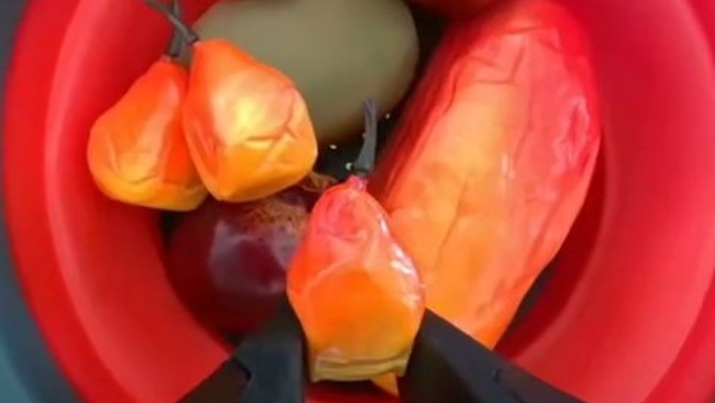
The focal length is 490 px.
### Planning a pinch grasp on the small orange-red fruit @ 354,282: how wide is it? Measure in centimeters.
2.4cm.

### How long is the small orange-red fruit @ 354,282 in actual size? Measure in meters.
0.036m.

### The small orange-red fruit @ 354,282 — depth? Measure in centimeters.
8.9cm.

